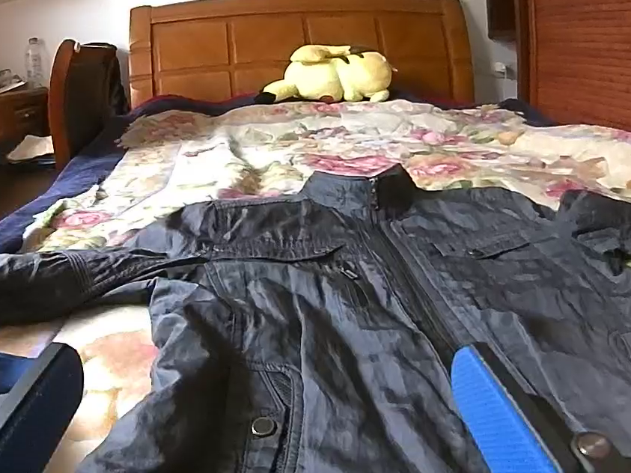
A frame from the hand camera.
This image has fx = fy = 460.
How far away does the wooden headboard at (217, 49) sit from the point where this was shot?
172.3 cm

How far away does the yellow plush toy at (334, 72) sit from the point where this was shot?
153.5 cm

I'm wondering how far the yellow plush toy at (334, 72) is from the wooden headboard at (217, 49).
49.2 cm

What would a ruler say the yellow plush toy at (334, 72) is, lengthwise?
37.8 cm

